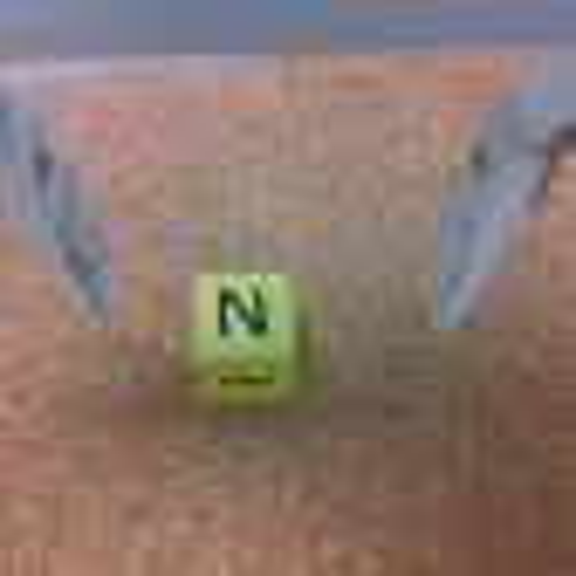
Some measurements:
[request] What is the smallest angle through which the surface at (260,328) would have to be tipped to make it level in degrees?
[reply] 1
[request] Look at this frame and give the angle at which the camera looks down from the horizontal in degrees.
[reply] 54
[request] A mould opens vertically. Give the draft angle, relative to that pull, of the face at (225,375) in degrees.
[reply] 1
